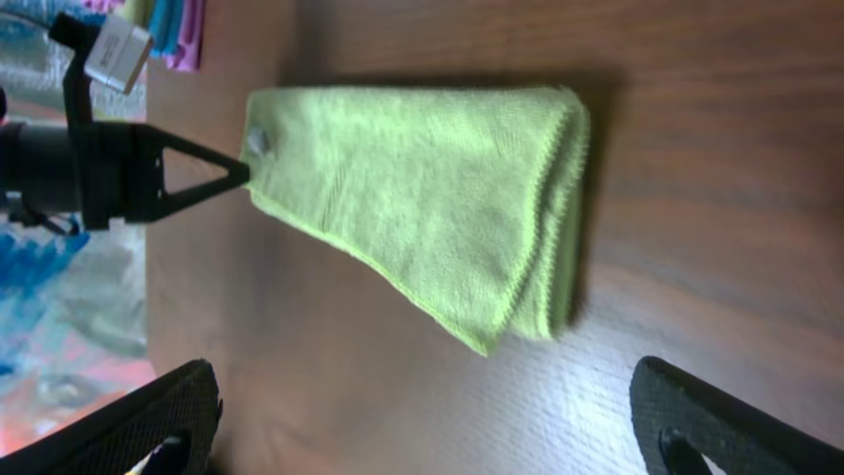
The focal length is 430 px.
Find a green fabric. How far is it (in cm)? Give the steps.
Pixel: (420, 176)
Opposite edges: (414, 89), (414, 302)
Span in the image = 302 - 89 = 213 px
Actual span ~ 10.3 cm
Distance = focal length * actual span / span in the image = 430 * 10.3 / 213 = 20.8 cm
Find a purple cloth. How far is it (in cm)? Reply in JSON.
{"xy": [182, 61], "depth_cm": 56.4}
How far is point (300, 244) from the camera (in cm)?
34.0
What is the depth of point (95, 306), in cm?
111.6
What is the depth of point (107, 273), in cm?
111.1
